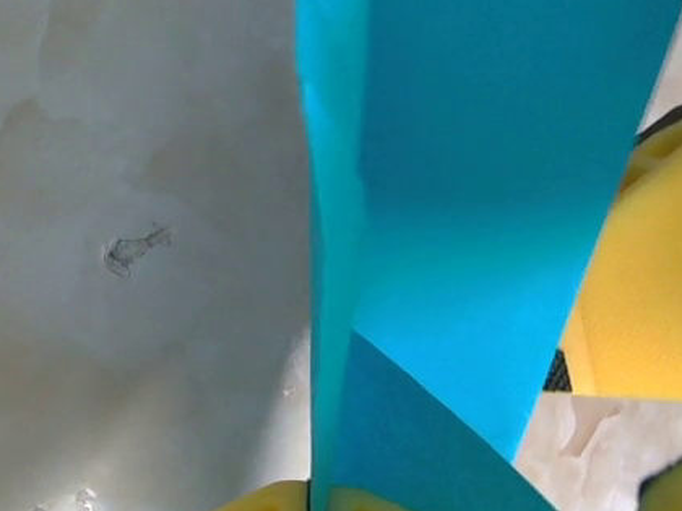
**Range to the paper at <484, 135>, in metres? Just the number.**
0.100

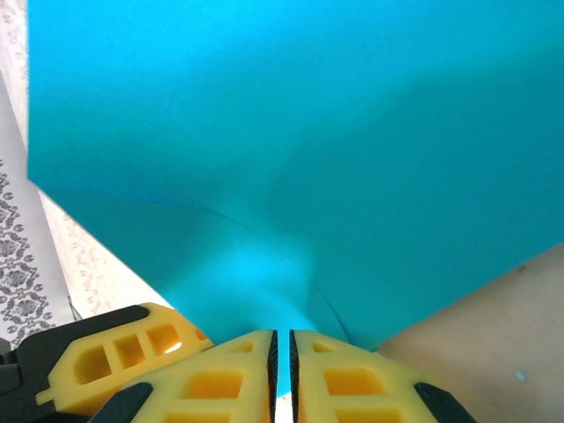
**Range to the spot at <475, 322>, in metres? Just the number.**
0.071

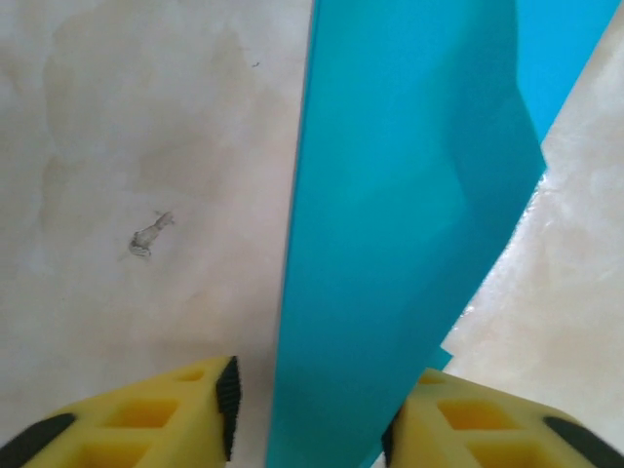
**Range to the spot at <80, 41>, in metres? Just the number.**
0.094

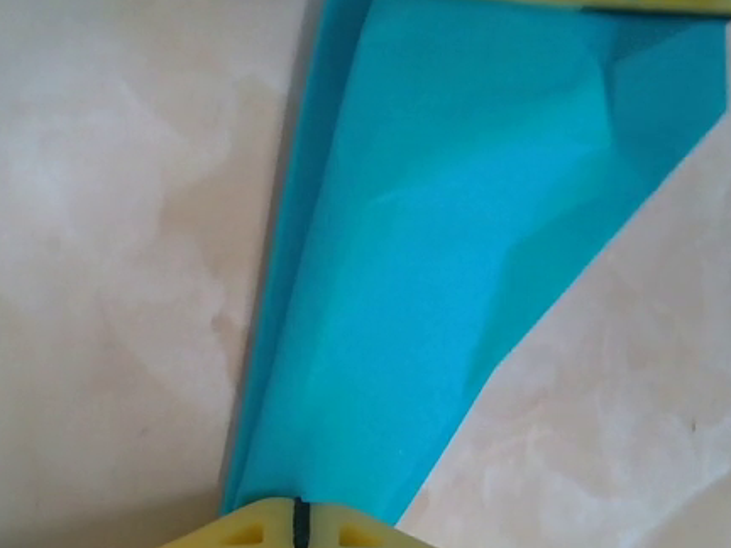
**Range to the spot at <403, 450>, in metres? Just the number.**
0.105

